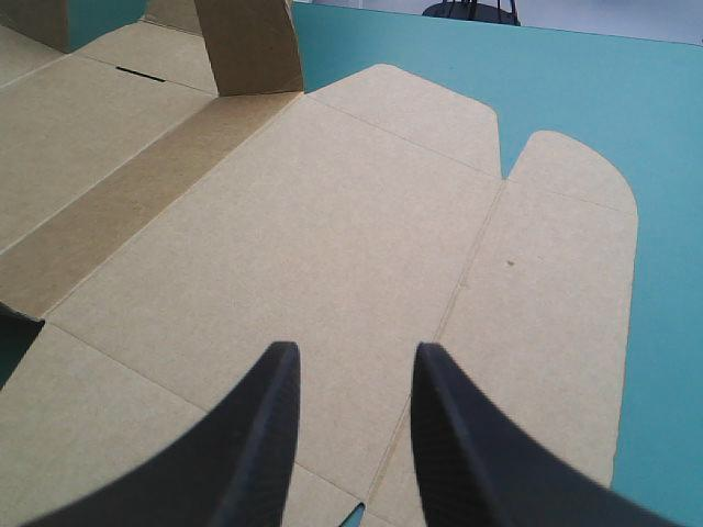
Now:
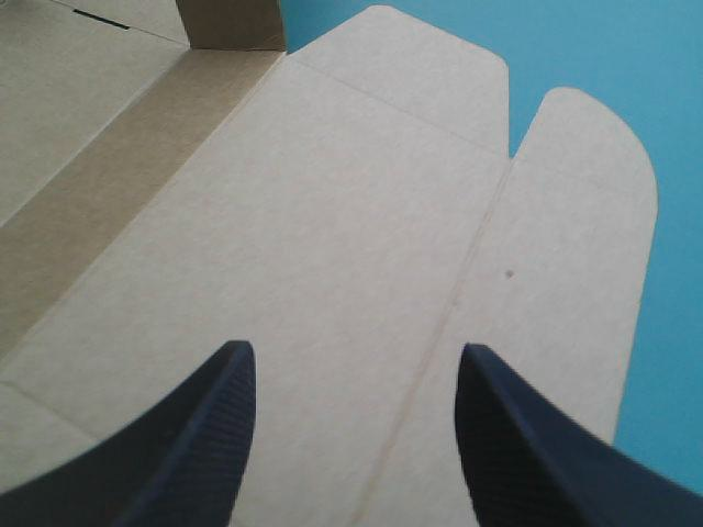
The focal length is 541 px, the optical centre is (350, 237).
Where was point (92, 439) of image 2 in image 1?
[119, 383]
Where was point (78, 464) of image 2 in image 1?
on the gripper
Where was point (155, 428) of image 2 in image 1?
on the gripper
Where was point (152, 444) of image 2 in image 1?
on the gripper
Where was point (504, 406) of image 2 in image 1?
on the gripper
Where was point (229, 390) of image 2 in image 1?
on the gripper
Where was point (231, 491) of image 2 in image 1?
on the gripper
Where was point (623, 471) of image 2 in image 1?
on the gripper
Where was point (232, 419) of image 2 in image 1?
on the gripper
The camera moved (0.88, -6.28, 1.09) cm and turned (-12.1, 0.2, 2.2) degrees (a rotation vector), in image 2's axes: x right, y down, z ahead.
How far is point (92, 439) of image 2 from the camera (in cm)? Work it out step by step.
Same point in image 1: (119, 383)
Lens distortion: small
Corrected for the turn = (119, 383) rotated by (12.1, -0.2, -2.2) degrees = (128, 274)
Shift in y = 274 − 439 = -165 px
Pixels from centre = 274 − 237 = 37 px
Depth = (focal length × move down − pixels from centre × move ahead) ÷ shift = (541 × (-6.28) − 37 × 1.09) ÷ (-165) = (-3397.48 − 40.33) ÷ (-165) = -3437.81 ÷ (-165) = 20.8 cm
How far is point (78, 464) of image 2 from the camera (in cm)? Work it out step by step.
Same point in image 1: it moves with the camera, so can't triangulate
Depth by eye ≈ 7.2 cm
